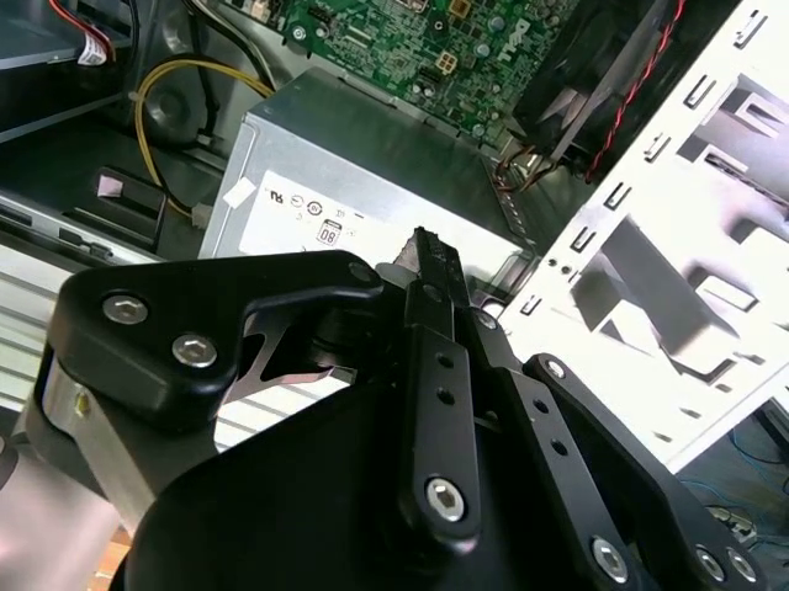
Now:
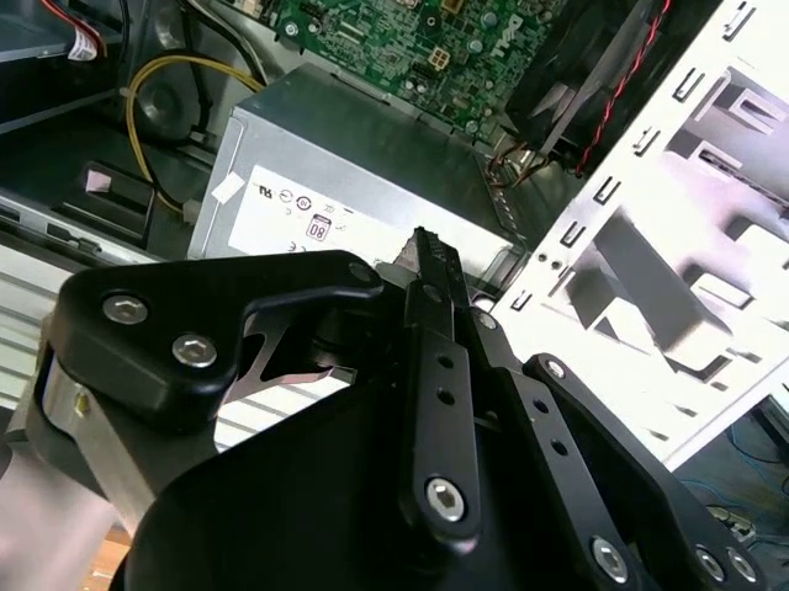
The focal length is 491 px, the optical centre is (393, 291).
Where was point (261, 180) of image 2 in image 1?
[273, 185]
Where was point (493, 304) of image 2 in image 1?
[503, 309]
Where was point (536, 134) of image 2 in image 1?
[546, 140]
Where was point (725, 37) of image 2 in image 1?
[737, 45]
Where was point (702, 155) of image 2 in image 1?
[708, 159]
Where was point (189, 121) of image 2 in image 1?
[196, 124]
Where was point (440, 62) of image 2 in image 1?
[448, 66]
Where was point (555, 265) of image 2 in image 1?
[565, 270]
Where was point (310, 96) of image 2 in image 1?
[319, 101]
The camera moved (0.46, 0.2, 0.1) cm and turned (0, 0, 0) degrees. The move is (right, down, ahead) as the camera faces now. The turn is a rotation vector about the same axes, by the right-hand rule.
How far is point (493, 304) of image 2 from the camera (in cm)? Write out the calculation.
Same point in image 1: (503, 309)
Lens distortion: small
With the camera's turn undone = (503, 309) rotated by (0, 0, 0) degrees = (503, 309)
Disparity in x = 503 - 493 = 10 px
Pixels from centre = 503 - 393 = 110 px
Depth = (focal length * move right - pixels from centre * move ahead) / disparity = (491 * 0.46 - 110 * 0.1) / 10 = (225.86 - 11) / 10 = 214.86 / 10 = 21.5 cm
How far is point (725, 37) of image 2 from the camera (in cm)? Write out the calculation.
Same point in image 1: (737, 45)
Lens distortion: small
With the camera's turn undone = (737, 45) rotated by (0, 0, 0) degrees = (737, 45)
Disparity in x = 737 - 725 = 12 px
Pixels from centre = 737 - 393 = 344 px
Depth = (focal length * move right - pixels from centre * move ahead) / disparity = (491 * 0.46 - 344 * 0.1) / 12 = (225.86 - 34.4) / 12 = 191.46 / 12 = 16.0 cm
